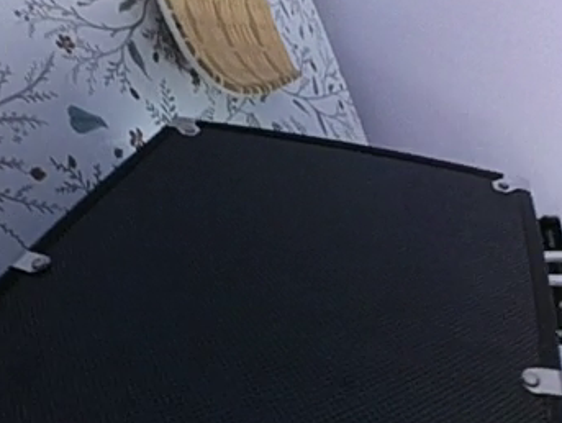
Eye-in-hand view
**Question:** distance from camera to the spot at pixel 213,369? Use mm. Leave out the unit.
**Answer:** 175

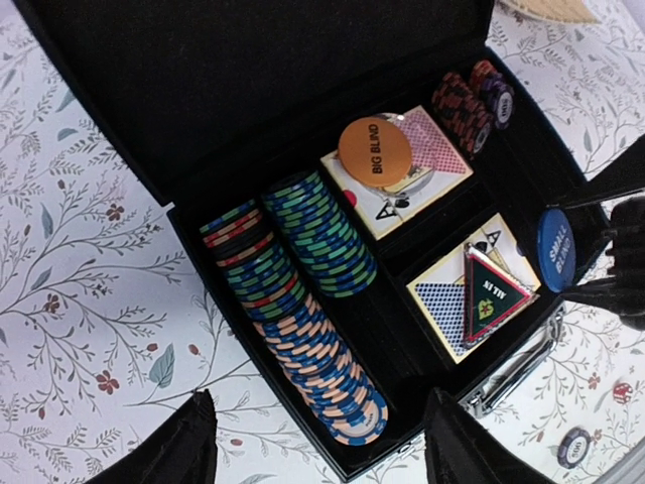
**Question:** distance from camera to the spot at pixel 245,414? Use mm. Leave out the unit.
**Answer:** 209

